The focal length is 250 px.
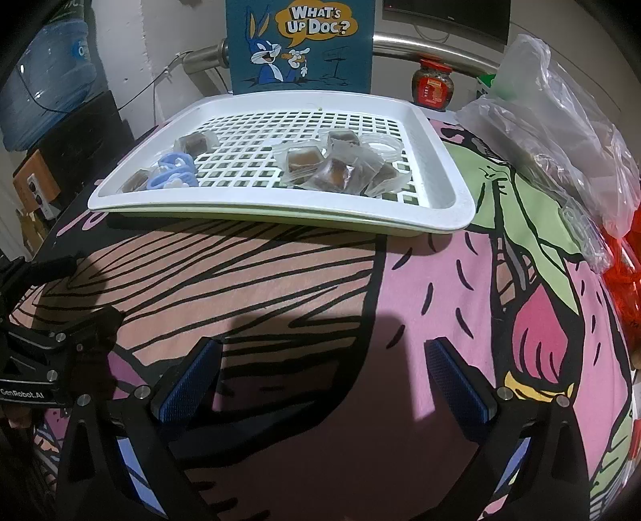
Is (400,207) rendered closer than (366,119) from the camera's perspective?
Yes

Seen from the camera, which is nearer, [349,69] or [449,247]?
[449,247]

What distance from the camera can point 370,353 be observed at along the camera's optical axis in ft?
0.368

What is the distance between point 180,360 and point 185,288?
0.046 m

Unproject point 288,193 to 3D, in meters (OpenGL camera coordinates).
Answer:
(-0.018, 0.039, -0.124)

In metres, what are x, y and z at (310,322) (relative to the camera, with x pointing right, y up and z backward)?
(-0.006, -0.027, -0.123)

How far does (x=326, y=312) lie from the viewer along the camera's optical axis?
126 mm

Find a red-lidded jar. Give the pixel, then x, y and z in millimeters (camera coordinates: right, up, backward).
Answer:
(432, 86), at (205, 339, -330)

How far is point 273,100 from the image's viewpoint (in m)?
0.278

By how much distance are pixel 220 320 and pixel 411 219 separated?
11.2 cm

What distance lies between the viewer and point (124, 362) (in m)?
0.102

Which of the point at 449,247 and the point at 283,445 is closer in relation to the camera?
the point at 283,445

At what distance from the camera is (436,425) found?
0.088m

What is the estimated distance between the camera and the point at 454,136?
27.3 cm

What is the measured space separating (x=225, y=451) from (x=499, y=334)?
0.155 meters

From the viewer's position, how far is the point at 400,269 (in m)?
0.142

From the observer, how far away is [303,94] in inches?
10.64

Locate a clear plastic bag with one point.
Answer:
[561, 120]

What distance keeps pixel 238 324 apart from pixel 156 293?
0.211 feet
